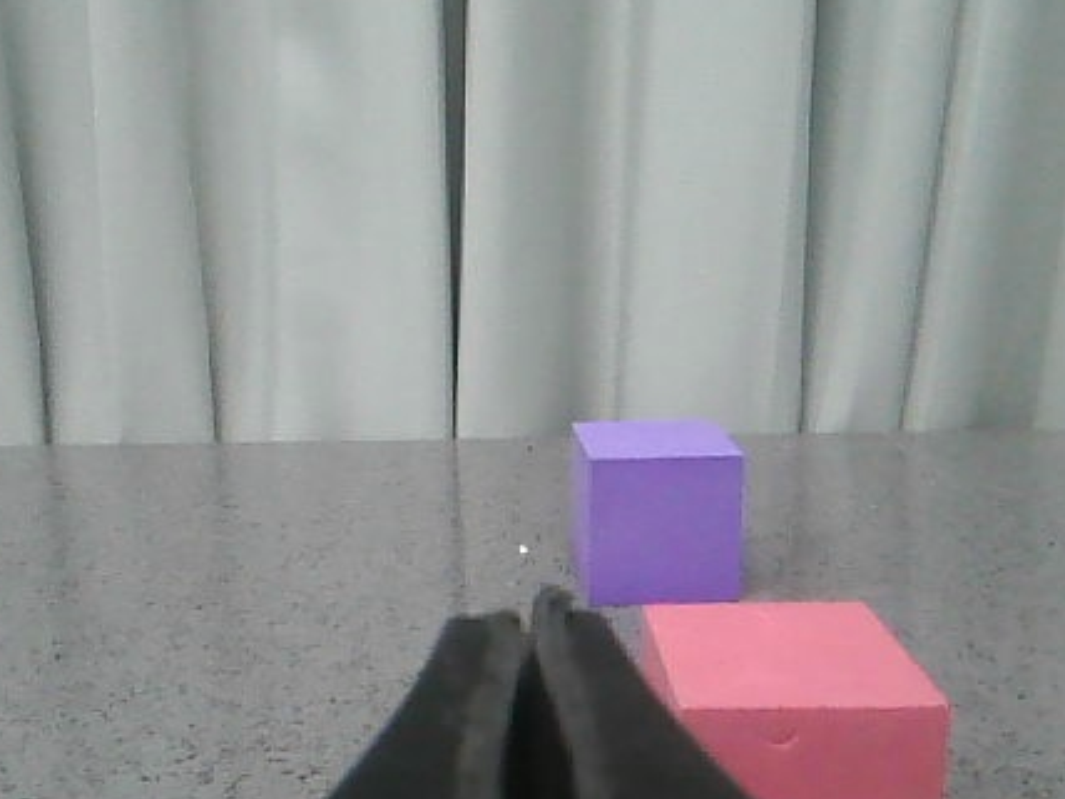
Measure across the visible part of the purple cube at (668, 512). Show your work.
Real span ~ 6.5 cm
Endpoints: (576, 512), (742, 512)
Span in the image = 742 - 576 = 166 px
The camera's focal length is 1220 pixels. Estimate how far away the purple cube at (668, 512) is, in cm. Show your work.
Distance = focal length * real span / span in the image = 1220 * 6.5 / 166 = 47.8 cm
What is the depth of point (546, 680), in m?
0.10
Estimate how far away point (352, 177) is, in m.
0.70
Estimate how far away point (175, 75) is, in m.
0.68
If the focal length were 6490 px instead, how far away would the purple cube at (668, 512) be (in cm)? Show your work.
Distance = focal length * real span / span in the image = 6490 * 6.5 / 166 = 254.1 cm
